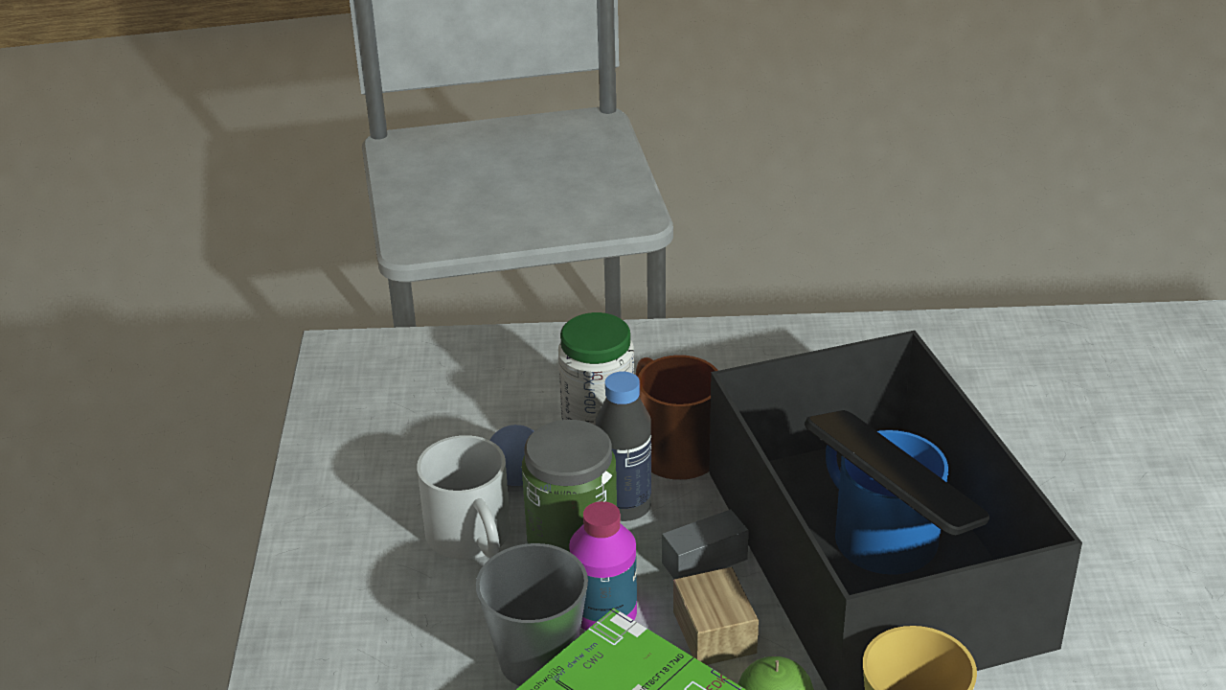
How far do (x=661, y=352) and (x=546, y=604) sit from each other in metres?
0.408

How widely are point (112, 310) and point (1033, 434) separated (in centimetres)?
203.2

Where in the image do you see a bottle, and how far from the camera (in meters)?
(628,443), 1.433 meters

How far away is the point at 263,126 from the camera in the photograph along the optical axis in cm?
365.2

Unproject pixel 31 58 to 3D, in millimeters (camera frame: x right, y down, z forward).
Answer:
(-1406, -691, 3953)

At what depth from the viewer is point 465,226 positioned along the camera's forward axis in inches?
95.77

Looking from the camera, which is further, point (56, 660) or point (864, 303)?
point (864, 303)

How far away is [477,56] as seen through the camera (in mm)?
2614

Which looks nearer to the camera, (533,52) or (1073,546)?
(1073,546)

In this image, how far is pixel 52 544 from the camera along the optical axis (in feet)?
8.423

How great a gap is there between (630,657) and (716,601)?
106 millimetres

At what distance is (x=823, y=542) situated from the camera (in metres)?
1.454

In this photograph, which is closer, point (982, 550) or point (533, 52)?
point (982, 550)

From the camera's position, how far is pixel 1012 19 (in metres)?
4.013

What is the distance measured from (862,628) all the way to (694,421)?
11.83 inches

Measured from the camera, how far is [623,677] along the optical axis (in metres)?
1.260

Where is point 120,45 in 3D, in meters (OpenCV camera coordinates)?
(-1.206, -0.732, 4.002)

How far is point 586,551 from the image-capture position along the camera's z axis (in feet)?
4.368
